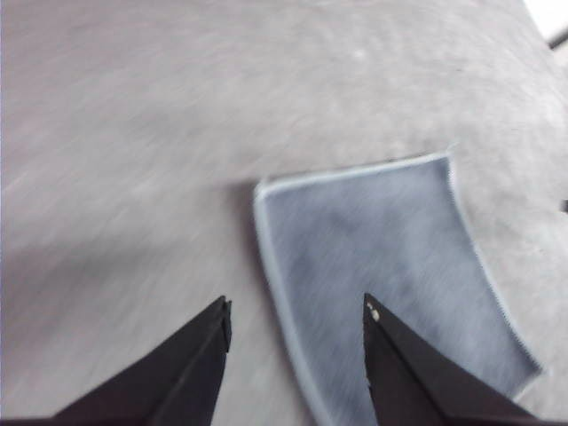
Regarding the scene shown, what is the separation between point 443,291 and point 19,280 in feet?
1.03

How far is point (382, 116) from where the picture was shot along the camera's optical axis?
41.0 centimetres

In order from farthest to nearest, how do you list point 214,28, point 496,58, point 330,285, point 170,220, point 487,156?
point 496,58
point 487,156
point 214,28
point 330,285
point 170,220

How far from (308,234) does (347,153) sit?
3.81 inches

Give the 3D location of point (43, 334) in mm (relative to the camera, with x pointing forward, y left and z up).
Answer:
(195, 121, -59)

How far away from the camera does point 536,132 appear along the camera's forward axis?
602mm

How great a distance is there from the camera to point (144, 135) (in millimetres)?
260

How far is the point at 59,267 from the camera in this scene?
20.8 centimetres

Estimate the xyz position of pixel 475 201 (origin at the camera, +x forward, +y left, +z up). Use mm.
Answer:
(445, -197, 12)

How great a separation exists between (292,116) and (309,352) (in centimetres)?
18.9

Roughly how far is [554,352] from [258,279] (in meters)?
0.35

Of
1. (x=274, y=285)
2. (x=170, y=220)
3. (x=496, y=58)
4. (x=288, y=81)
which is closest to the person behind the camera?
(x=170, y=220)

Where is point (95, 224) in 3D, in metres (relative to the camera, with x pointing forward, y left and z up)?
(0.225, 0.111, -0.007)

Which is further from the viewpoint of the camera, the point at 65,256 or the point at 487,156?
the point at 487,156

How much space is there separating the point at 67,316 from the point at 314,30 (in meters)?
0.33

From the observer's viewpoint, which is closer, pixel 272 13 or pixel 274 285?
pixel 274 285

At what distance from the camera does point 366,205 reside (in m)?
0.35

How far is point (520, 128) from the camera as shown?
577 millimetres

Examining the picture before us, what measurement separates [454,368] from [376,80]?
0.39 metres

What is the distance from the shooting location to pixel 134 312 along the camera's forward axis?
8.65 inches

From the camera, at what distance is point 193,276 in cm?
24.4

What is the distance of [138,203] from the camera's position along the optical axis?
0.795 feet

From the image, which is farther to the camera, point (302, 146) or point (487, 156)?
point (487, 156)
